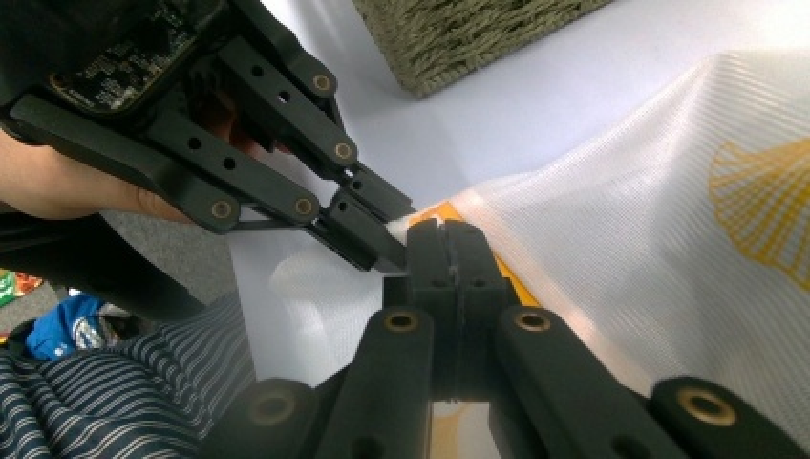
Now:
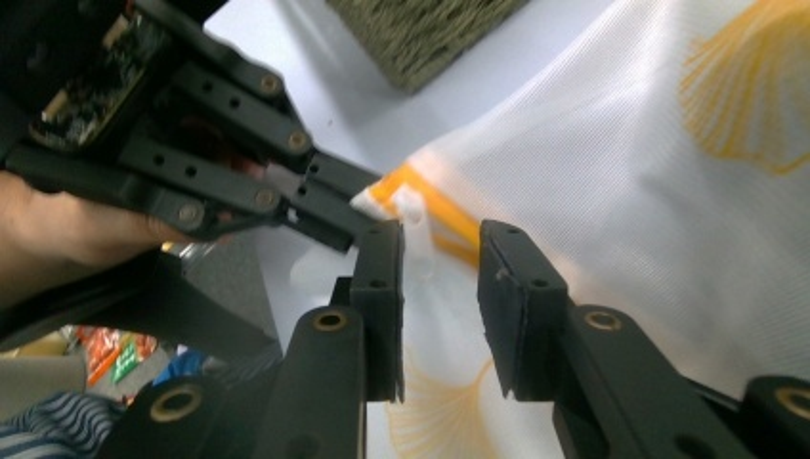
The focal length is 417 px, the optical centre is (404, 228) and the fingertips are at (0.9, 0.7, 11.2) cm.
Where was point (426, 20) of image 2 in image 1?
[455, 31]
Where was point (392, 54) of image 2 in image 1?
[412, 57]
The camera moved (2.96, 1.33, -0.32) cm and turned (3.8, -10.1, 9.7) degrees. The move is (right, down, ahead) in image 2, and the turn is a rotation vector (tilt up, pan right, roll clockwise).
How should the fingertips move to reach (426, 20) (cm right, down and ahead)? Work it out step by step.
Same point in image 1: (455, 31)
Lens distortion: small
With the camera's turn undone = (455, 31) rotated by (-3.8, 10.1, -9.7) degrees = (497, 47)
Shift in x = 497 - 426 = 71 px
Pixels from centre = 497 - 404 = 93 px
Depth = (focal length × move right - pixels from centre × move ahead) / shift = (417 × 2.96 - 93 × (-0.32)) / 71 = (1234.32 - (-29.76)) / 71 = 1264.08 / 71 = 17.8 cm
Right of the camera = (x - centre x) × depth / focal length = (426 - 404) × 17.8 / 417 = 0.9 cm
Down from the camera = (y - centre y) × depth / focal length = (20 - 228) × 17.8 / 417 = -8.9 cm
Offset = (right, down, depth) - fingertips = (0.9, -8.9, 17.8) - (0.9, 0.7, 11.2) = (0.0, -9.6, 6.6) cm
Between the fingers? no
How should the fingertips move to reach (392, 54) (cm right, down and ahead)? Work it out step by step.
Same point in image 1: (412, 57)
Lens distortion: small
With the camera's turn undone = (412, 57) rotated by (-3.8, 10.1, -9.7) degrees = (459, 81)
Shift in x = 459 - 392 = 67 px
Pixels from centre = 459 - 404 = 55 px
Depth = (focal length × move right - pixels from centre × move ahead) / shift = (417 × 2.96 - 55 × (-0.32)) / 67 = (1234.32 - (-17.6)) / 67 = 1251.92 / 67 = 18.7 cm
Right of the camera = (x - centre x) × depth / focal length = (392 - 404) × 18.7 / 417 = -0.5 cm
Down from the camera = (y - centre y) × depth / focal length = (54 - 228) × 18.7 / 417 = -7.8 cm
Offset = (right, down, depth) - fingertips = (-0.5, -7.8, 18.7) - (0.9, 0.7, 11.2) = (-1.4, -8.5, 7.5) cm
Between the fingers? no
